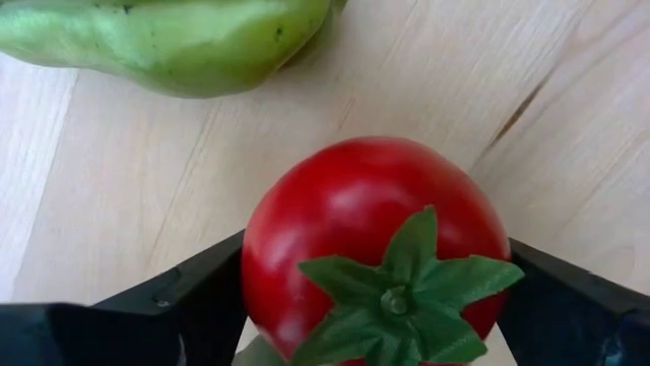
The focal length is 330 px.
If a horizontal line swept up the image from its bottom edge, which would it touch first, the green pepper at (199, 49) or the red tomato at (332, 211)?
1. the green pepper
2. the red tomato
2.

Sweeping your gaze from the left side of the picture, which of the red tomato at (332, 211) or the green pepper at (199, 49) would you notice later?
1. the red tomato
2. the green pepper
1.

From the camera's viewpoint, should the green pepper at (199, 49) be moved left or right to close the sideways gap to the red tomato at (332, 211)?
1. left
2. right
2.

